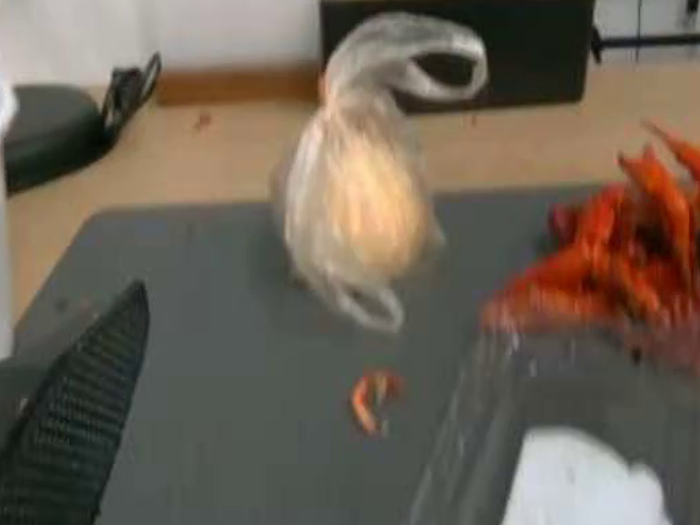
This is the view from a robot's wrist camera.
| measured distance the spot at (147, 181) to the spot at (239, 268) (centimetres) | 14.2 |
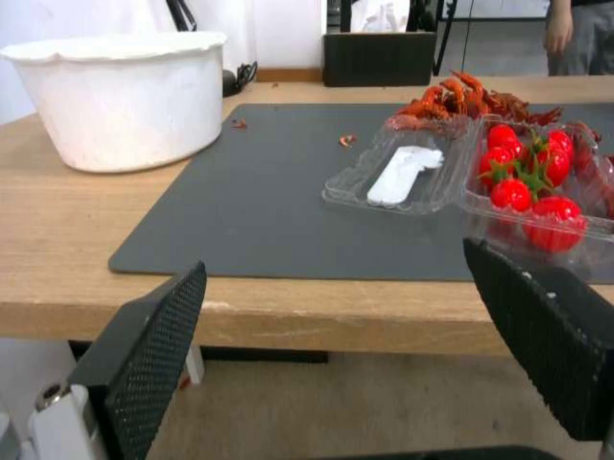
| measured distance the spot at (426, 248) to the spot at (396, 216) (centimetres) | 3.9 |
